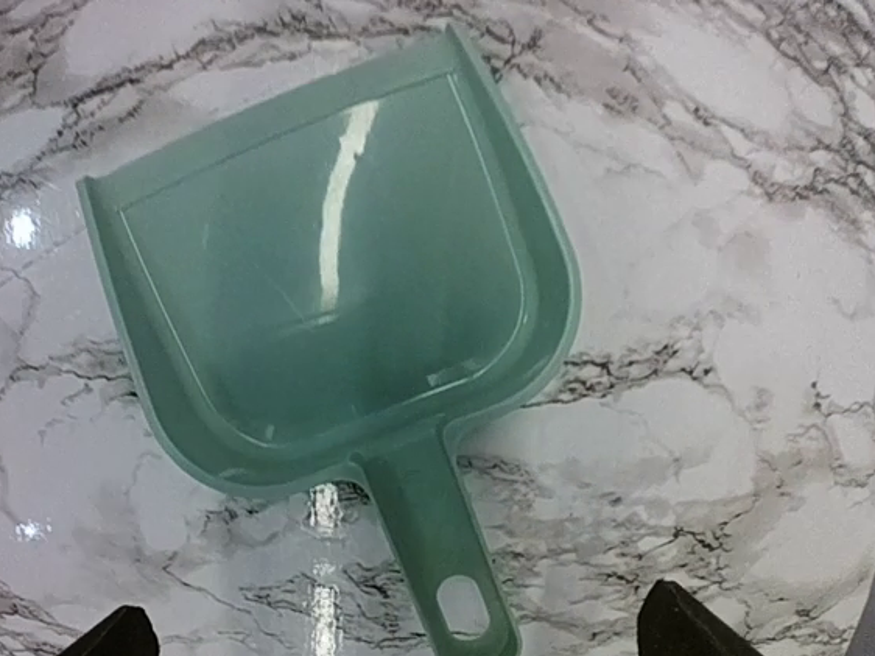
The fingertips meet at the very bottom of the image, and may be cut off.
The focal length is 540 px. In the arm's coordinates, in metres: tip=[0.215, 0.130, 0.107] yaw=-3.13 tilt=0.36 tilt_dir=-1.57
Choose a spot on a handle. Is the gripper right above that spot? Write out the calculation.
Handle: pixel (414, 483)
Where the gripper would land: (379, 527)
Offset right in the image ≈ 0.010 m
Offset up in the image ≈ 0.014 m
Image right, in the arm's axes = (cos(yaw), sin(yaw)) = (cos(-3.13), sin(-3.13)) = (-1.000, -0.012)
Image up, in the arm's axes = (-sin(yaw), cos(yaw)) = (0.012, -1.000)
Move = offset right × image right + offset up × image up = 0.010 × (-1.000, -0.012) + 0.014 × (0.012, -1.000) = (-0.010, -0.014) m
Target = tip + move = (0.215, 0.130) + (-0.010, -0.014) = (0.205, 0.116) m
Length of the move = √((-0.010)² + (-0.014)²) = 0.017 m
Lined up (within 0.02 m)? 0.017 < 0.02, so yes
